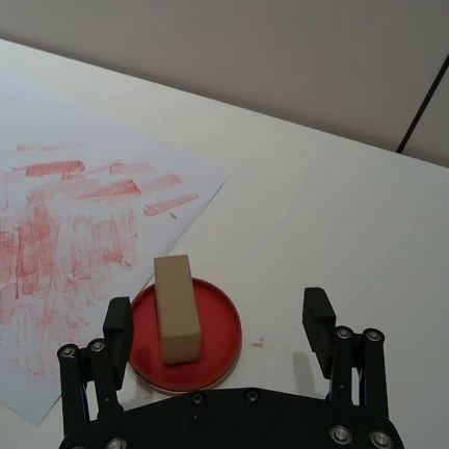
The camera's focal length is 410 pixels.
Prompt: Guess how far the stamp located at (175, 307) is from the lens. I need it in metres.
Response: approx. 0.204 metres

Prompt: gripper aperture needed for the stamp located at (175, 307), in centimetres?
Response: approx. 1.9 centimetres

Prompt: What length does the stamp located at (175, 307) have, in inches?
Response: approx. 2.2 inches

